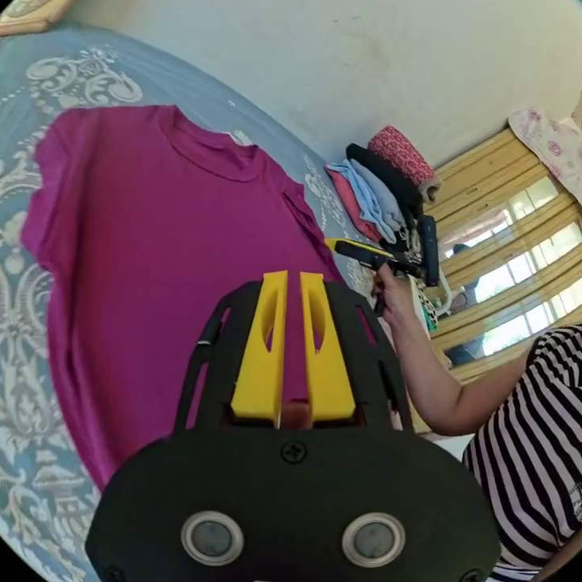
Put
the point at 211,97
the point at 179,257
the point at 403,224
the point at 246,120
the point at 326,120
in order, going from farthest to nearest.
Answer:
the point at 403,224
the point at 326,120
the point at 246,120
the point at 211,97
the point at 179,257

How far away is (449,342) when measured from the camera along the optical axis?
6.303 feet

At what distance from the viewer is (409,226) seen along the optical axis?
1010mm

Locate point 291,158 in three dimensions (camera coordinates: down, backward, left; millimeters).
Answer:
(-445, -677, 2)

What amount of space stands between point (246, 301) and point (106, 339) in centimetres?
16.2

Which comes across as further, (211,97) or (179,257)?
(211,97)

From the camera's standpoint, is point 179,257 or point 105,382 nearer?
point 105,382

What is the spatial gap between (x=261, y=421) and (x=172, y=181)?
0.331m

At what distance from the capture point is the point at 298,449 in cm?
5.0

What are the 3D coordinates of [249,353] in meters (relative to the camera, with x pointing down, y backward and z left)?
(0.023, -0.080, 0.015)

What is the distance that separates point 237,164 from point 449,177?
1504 millimetres

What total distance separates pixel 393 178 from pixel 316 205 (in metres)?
0.444

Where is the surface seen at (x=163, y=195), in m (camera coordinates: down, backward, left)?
(-0.127, -0.257, 0.173)

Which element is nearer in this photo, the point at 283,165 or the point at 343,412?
the point at 343,412

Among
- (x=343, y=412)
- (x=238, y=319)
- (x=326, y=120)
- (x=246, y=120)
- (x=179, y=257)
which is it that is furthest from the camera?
(x=326, y=120)

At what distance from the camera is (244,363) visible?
3.02 inches

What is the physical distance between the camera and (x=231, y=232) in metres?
0.339

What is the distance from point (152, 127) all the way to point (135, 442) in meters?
0.419

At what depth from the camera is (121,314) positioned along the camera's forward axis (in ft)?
0.586

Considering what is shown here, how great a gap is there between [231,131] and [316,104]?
0.505 meters

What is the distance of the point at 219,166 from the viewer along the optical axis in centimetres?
36.7

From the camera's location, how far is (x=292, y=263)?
0.435 m

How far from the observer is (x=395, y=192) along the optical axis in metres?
0.856
